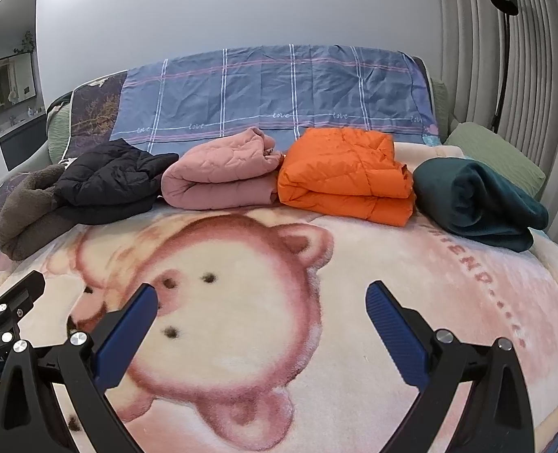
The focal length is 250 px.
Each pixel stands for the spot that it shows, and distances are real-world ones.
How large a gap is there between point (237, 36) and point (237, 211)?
3.474 ft

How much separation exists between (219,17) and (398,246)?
4.244 feet

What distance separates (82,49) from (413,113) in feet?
6.220

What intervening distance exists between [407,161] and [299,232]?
17.62 inches

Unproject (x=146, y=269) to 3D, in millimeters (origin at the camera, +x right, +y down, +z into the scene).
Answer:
(-192, 64, 324)

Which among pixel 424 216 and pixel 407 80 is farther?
pixel 407 80

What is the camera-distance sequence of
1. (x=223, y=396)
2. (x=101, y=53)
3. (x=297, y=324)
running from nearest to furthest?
(x=223, y=396)
(x=297, y=324)
(x=101, y=53)

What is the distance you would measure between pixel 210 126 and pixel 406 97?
2.940 ft

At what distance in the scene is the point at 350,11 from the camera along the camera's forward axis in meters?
0.888

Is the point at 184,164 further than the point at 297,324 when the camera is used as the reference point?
Yes

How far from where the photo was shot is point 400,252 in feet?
1.052

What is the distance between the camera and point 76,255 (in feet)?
1.103

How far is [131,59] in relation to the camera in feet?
3.154

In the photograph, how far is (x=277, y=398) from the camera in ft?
0.623

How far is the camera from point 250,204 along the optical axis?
43.6 cm

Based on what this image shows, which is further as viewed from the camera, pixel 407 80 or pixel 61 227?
pixel 407 80

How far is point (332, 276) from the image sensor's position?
0.300m

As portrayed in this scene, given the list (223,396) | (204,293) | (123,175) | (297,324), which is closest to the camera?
(223,396)

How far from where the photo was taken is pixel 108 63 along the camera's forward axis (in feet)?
3.113

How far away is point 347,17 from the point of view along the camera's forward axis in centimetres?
91.0

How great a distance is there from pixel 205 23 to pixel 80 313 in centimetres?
132.2

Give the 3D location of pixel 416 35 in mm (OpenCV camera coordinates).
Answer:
(806, -1057, 935)

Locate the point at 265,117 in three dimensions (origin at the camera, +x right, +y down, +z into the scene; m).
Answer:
(-0.054, -0.449, 0.965)
